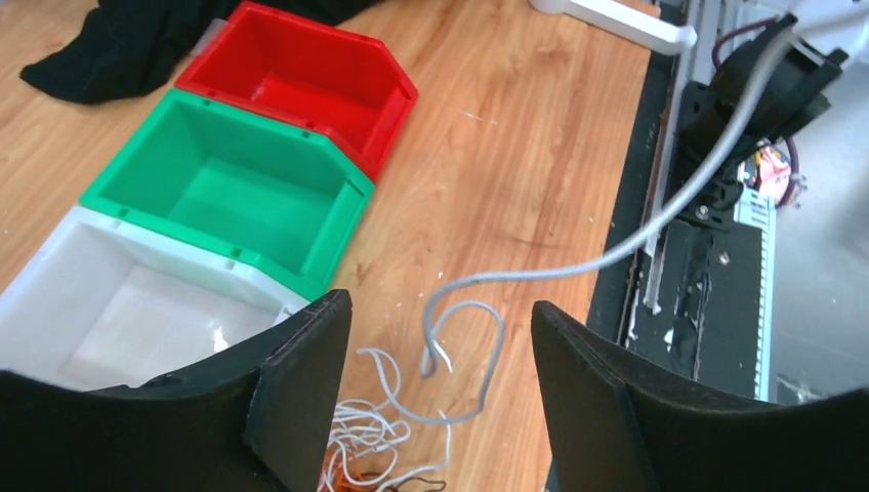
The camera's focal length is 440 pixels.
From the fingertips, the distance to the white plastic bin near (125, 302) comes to 33.8 centimeters.
